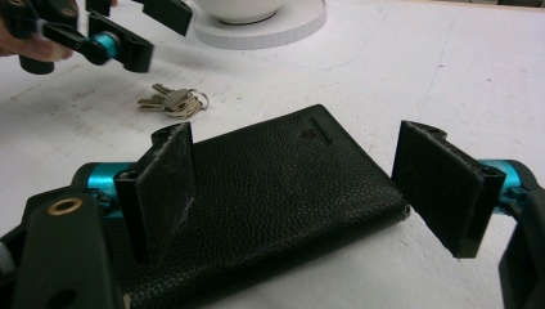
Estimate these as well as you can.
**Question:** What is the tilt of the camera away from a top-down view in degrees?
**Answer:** 45

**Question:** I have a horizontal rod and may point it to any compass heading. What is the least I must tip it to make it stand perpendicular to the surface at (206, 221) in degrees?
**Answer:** 88

